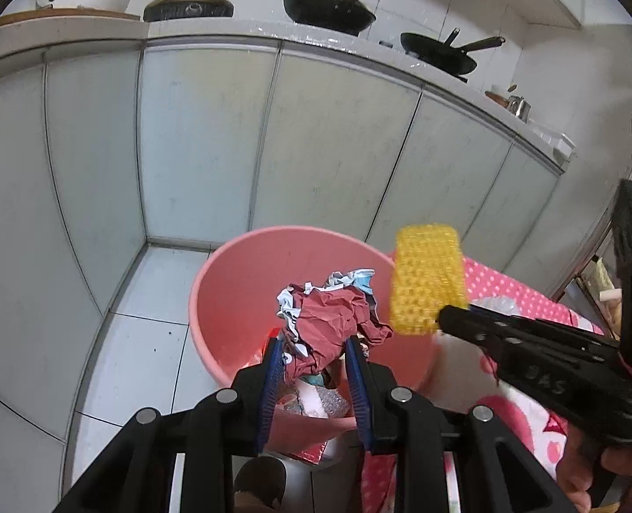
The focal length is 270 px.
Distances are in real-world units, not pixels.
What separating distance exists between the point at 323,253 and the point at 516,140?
0.880 m

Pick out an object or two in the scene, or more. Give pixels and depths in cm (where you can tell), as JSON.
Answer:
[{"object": "crumpled red-and-blue wrapper", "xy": [330, 322], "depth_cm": 13.6}, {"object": "tiled floor", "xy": [141, 344], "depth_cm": 59.6}, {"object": "pink bucket", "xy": [224, 295], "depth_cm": 27.1}, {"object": "kitchen counter", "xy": [273, 33]}]

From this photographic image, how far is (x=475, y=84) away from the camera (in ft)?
3.345

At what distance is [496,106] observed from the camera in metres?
0.618

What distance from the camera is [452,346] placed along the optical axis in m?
0.226

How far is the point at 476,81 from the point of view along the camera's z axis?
1010 mm

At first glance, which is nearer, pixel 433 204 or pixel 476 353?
pixel 476 353

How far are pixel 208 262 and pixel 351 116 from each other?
24.06 inches

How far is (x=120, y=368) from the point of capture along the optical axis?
1.726 feet

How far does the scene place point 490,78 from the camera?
0.987m

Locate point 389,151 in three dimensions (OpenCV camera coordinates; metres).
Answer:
(0.213, -0.310, 0.734)

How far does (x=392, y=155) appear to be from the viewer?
0.744 meters

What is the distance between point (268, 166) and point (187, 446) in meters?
0.762

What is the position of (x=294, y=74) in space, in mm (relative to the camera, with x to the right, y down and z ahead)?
(-54, -466, 580)

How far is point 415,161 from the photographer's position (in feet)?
2.486

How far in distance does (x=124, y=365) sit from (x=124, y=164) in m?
0.541

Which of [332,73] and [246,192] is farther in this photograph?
[246,192]

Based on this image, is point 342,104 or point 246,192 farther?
point 246,192
